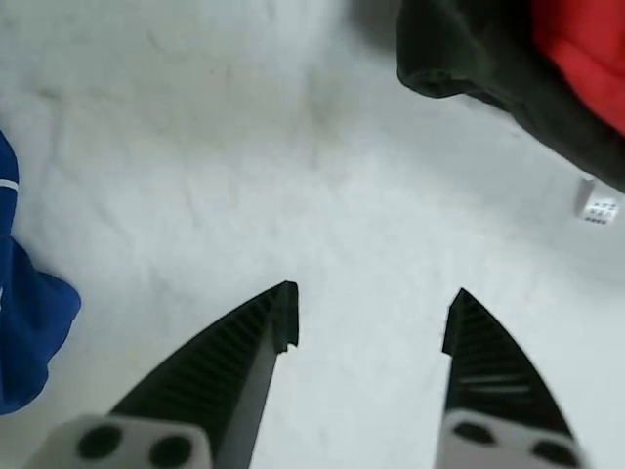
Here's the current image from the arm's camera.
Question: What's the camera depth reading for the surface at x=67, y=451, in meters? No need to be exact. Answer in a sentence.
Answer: Along the camera's viewing axis, the surface at x=67, y=451 is 0.07 metres out.

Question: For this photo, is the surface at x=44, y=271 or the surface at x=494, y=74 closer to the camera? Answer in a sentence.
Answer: Weighing the surface at x=44, y=271 against the surface at x=494, y=74 for camera distance, the nearer is the surface at x=494, y=74.

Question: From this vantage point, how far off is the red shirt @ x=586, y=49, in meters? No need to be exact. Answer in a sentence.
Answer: The distance from the camera to the red shirt @ x=586, y=49 is 0.10 metres.

